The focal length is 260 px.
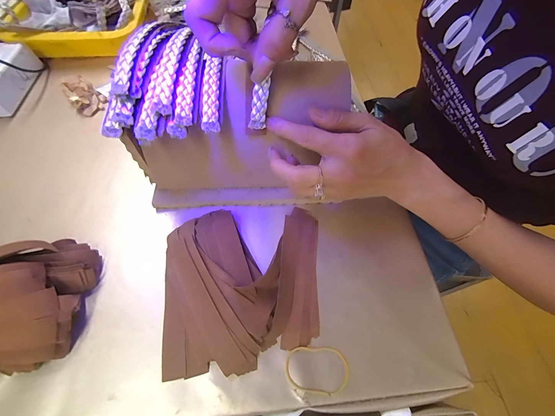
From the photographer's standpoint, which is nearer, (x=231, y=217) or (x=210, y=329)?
(x=210, y=329)

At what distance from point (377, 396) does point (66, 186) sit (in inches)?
14.80

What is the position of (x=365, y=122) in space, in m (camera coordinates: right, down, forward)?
(0.076, -0.074, 0.223)

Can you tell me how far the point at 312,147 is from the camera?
0.21 m

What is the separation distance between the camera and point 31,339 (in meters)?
0.19

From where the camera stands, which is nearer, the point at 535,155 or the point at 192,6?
the point at 192,6

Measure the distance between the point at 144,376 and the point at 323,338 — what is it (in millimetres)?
147

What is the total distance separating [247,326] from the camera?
20.8cm

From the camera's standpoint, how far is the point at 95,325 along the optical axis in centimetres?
22.0

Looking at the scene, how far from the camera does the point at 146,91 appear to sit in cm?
19.9

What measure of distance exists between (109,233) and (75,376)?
0.405 ft

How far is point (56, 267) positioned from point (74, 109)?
24.5 cm

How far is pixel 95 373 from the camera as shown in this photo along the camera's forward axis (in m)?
0.20

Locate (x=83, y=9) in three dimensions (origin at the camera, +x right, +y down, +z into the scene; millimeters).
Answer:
(-307, -314, 409)

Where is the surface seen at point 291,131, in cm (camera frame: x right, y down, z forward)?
(1.2, -6.4, 21.5)

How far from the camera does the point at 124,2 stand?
1.362 feet

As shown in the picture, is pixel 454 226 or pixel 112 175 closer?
pixel 454 226

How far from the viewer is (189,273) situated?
233 millimetres

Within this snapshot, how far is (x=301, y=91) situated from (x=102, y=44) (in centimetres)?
35.9

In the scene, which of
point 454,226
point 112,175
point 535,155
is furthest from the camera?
point 112,175

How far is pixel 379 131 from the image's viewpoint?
22.1 cm

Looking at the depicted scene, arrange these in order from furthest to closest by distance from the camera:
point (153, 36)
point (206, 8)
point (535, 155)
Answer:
point (153, 36), point (535, 155), point (206, 8)

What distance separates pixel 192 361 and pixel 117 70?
0.23 metres
